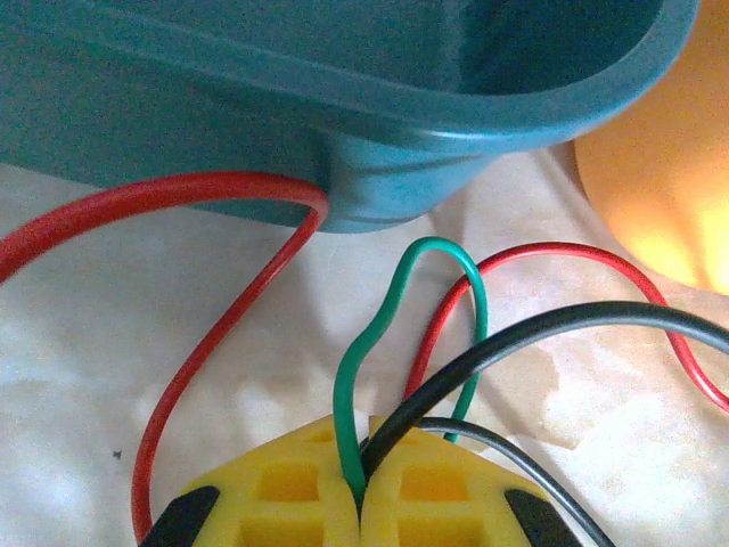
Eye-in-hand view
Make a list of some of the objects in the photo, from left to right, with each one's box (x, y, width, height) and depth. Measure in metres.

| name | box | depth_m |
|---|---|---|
| teal plastic bin | [0, 0, 698, 231] | 0.051 |
| red cable | [403, 242, 326, 169] | 0.127 |

